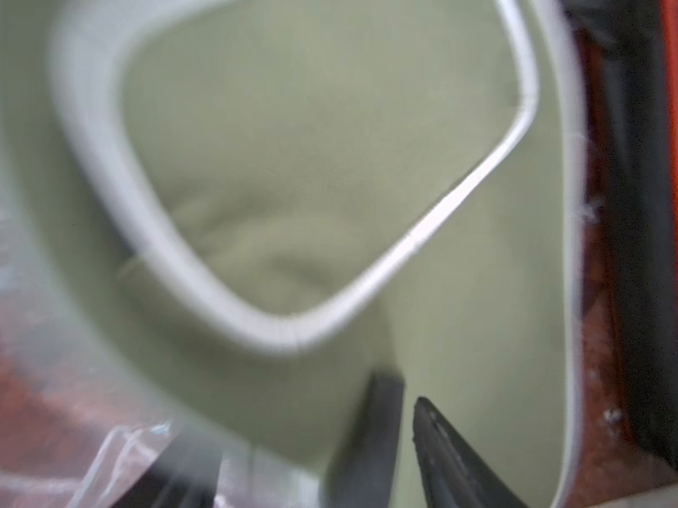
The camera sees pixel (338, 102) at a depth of 99 millimetres.
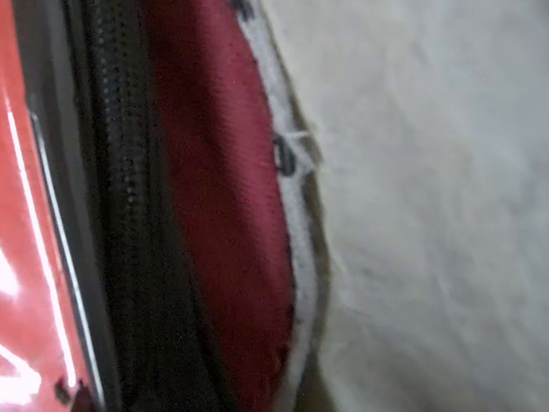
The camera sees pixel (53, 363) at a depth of 95 millimetres.
